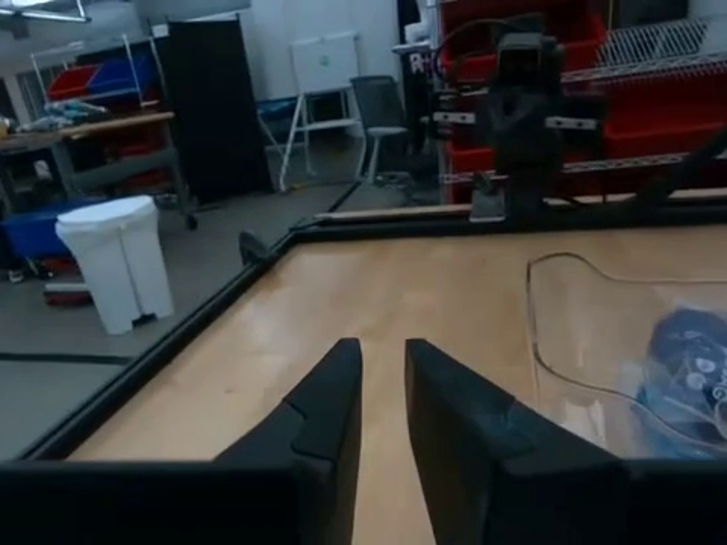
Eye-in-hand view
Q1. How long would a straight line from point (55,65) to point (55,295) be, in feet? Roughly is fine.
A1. About 11 ft, straight-line.

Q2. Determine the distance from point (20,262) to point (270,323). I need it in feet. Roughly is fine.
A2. Looks like 12 ft.

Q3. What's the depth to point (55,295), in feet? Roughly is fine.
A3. About 9 ft from the camera.

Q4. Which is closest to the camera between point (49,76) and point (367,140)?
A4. The nearer one is point (367,140).

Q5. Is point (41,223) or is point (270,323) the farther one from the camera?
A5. That's point (41,223).

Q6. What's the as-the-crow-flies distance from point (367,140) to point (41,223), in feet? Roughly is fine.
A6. I'd say 7 ft.

